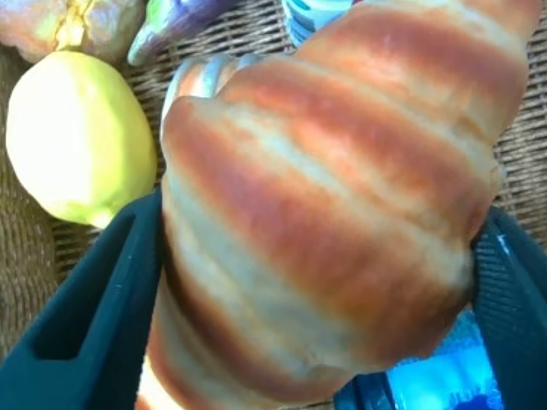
Between the blue bottle at (425, 397) and the surface at (2, 196), the greater distance from the camera belongs to the surface at (2, 196).
The distance separating the croissant at (338, 216) and the surface at (294, 198) is roughly 9 mm.
Going straight from the blue bottle at (425, 397) to the surface at (248, 177) covers 131 mm.
The distance between the camera and the surface at (294, 198) comes out to 89 mm.
The estimated depth of the croissant at (338, 216) from the camera is 89 mm.
